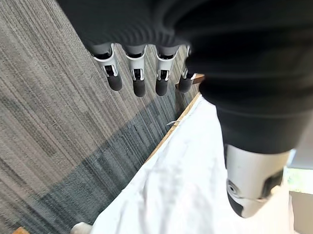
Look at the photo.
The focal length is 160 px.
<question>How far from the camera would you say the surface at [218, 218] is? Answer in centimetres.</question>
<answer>24.1 cm.</answer>
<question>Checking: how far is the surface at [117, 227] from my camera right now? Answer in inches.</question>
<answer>11.5 in.</answer>
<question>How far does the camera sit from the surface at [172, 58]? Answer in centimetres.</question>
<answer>13.8 cm.</answer>
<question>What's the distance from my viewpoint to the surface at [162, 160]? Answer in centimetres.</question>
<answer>40.2 cm.</answer>
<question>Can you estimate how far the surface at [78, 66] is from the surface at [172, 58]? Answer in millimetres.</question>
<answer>581 mm.</answer>
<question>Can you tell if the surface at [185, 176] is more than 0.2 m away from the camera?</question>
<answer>Yes.</answer>
